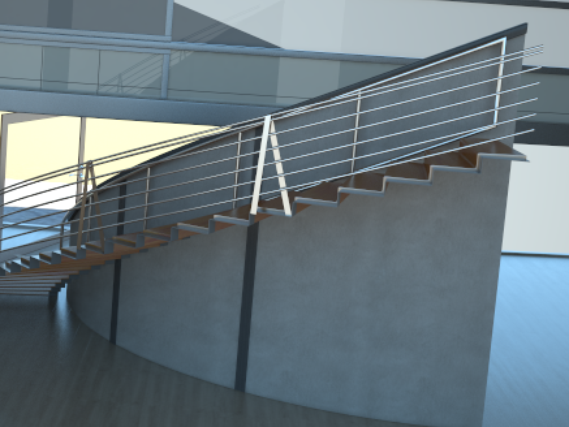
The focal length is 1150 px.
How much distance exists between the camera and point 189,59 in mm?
15056

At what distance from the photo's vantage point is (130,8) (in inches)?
584

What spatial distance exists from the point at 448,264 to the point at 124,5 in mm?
6428

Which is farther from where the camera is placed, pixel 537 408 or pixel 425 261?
pixel 537 408

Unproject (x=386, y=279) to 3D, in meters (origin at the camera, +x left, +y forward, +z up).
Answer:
(-0.89, 10.50, -0.58)

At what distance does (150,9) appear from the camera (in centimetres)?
1487

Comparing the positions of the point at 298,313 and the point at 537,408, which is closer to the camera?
the point at 298,313

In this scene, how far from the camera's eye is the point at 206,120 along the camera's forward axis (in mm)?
14956

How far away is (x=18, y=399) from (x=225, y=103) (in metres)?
5.90

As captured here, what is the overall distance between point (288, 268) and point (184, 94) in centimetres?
507

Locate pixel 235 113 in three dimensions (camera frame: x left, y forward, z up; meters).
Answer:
(0.64, 15.00, 1.29)

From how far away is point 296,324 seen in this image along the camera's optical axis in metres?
10.8

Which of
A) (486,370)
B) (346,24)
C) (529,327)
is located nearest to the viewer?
(486,370)

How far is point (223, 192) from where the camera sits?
35.7 ft

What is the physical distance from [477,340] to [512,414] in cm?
111

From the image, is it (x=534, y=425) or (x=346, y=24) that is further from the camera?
(x=346, y=24)

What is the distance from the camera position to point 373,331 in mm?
10608

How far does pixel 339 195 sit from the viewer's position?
918cm

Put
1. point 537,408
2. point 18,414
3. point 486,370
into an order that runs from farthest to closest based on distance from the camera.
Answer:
point 537,408, point 486,370, point 18,414

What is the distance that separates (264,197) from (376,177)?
49.7 inches

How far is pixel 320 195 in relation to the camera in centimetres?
948

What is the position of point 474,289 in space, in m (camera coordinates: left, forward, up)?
(-1.65, 10.49, -0.66)

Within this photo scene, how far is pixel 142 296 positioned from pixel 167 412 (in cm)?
165
